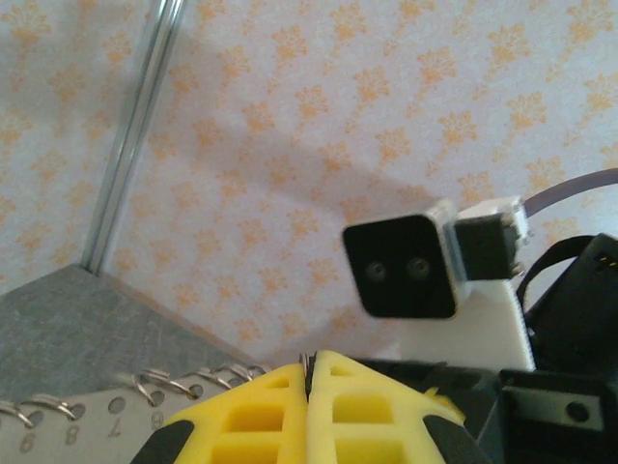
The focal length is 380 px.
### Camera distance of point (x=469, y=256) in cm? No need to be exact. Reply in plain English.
14 cm, roughly.

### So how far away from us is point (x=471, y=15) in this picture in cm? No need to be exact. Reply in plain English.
About 51 cm from the camera.

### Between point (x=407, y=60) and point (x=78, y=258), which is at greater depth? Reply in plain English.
It would be point (x=78, y=258).

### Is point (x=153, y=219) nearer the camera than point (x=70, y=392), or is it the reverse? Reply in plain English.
Going with point (x=70, y=392).

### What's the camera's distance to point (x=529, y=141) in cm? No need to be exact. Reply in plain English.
Somewhere near 54 cm.

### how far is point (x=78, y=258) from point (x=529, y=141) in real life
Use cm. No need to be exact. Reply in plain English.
approx 81 cm

